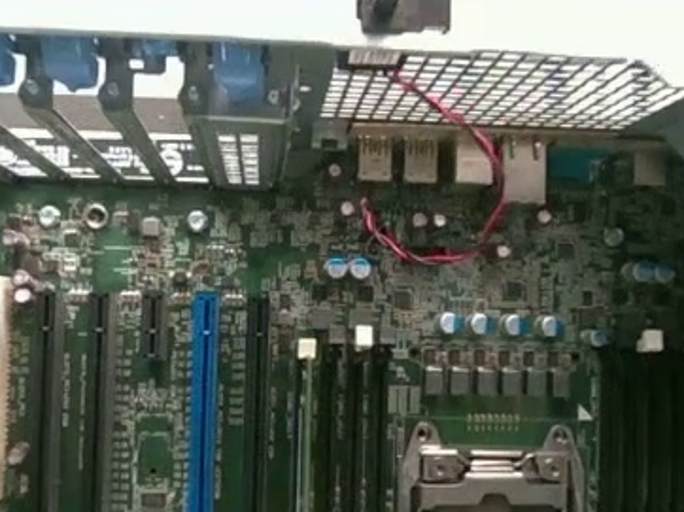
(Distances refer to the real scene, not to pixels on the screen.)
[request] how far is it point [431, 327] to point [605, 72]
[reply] 0.126 m
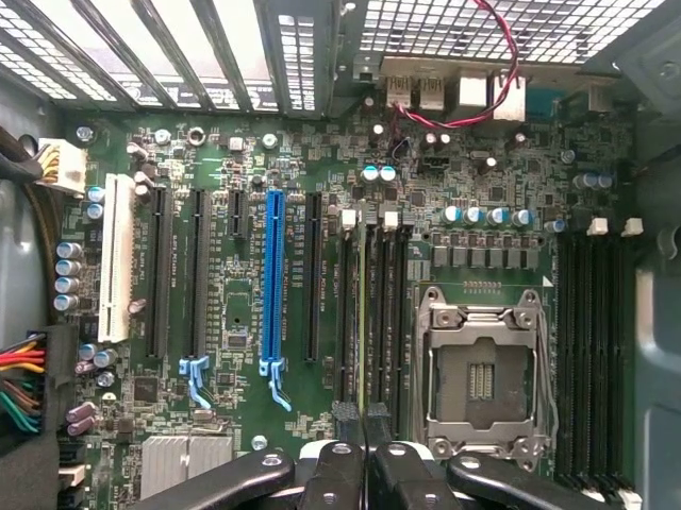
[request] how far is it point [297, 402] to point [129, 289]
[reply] 0.109 m
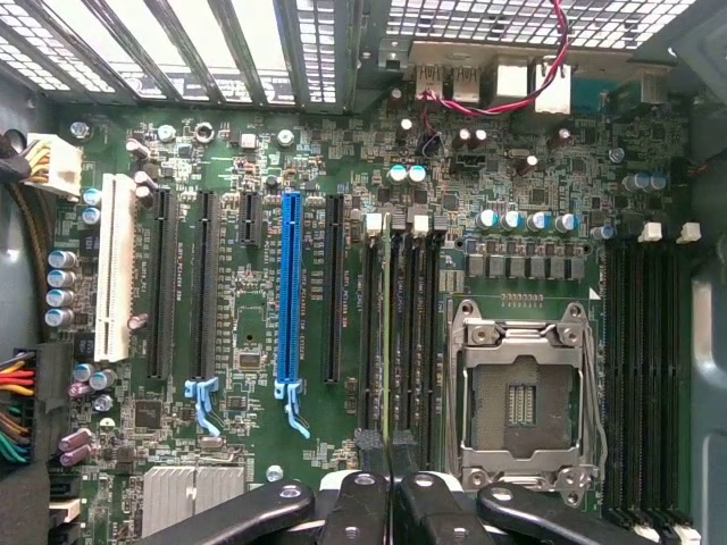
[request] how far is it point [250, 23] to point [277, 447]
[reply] 0.182 m
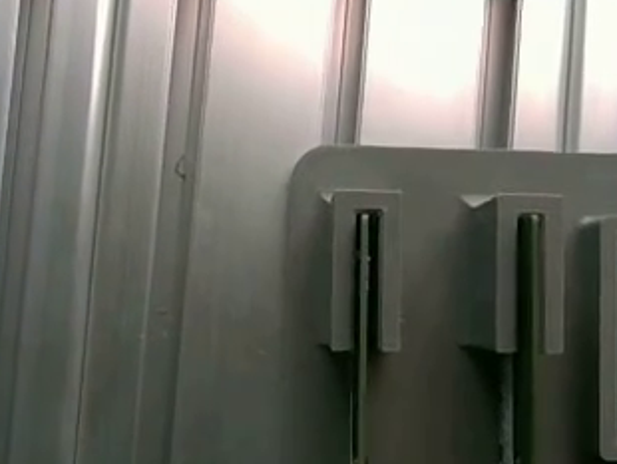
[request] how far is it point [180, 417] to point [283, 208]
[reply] 0.058 m
